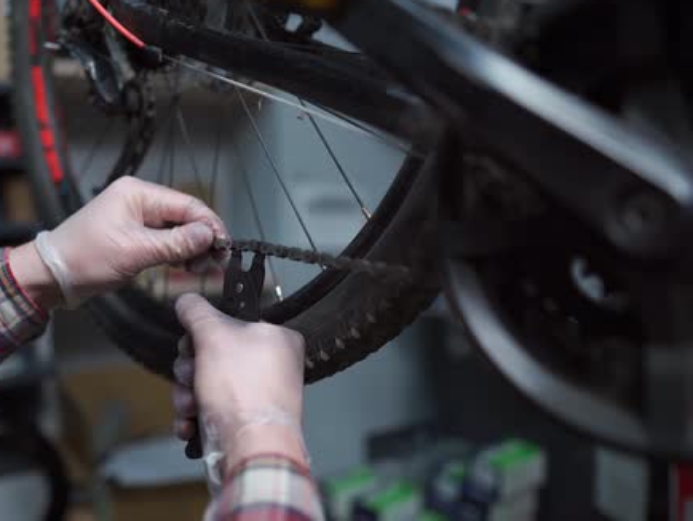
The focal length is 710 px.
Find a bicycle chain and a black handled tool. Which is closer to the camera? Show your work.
Bicycle chain: at (316, 258), depth ≈ 50.2 cm
Black handled tool: at (238, 309), depth ≈ 55.4 cm
Compare the depths: 50.2 < 55.4
Closer: bicycle chain
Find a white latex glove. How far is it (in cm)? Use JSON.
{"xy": [118, 242], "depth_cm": 62.1}
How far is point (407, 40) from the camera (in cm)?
37.1
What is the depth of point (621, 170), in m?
0.315
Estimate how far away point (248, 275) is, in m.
0.549
